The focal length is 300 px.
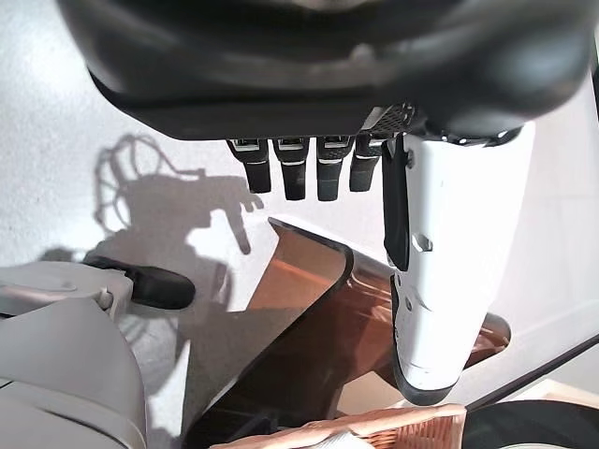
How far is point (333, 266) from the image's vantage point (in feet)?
0.996

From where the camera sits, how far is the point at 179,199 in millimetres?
528

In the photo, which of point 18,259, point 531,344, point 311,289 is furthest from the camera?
point 531,344

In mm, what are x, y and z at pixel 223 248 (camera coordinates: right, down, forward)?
(-155, 52, 557)

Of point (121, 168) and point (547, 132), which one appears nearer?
point (121, 168)

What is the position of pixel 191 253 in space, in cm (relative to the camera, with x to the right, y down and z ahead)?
(-20.4, 5.8, 53.3)

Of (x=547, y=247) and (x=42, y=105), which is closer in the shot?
(x=42, y=105)

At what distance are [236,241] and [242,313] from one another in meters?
0.134

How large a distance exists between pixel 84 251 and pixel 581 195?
151.1 centimetres

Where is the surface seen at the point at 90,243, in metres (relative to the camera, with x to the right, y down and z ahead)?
(-0.338, 0.037, 0.473)

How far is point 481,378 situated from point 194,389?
0.759m

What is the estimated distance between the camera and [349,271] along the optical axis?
0.278m

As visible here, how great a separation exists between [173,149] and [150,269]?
0.207 meters

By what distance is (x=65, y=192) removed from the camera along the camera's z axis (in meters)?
0.463

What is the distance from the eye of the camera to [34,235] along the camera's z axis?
0.447m

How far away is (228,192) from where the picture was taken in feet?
1.857

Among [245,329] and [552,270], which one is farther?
[552,270]

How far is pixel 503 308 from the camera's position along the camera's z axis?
90.5 cm

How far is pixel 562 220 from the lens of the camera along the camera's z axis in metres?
1.064

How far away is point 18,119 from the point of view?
0.445 metres

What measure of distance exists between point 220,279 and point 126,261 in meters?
0.152

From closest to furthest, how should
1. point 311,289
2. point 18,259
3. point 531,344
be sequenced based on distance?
point 18,259 → point 311,289 → point 531,344

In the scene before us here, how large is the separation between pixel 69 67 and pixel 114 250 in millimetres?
292
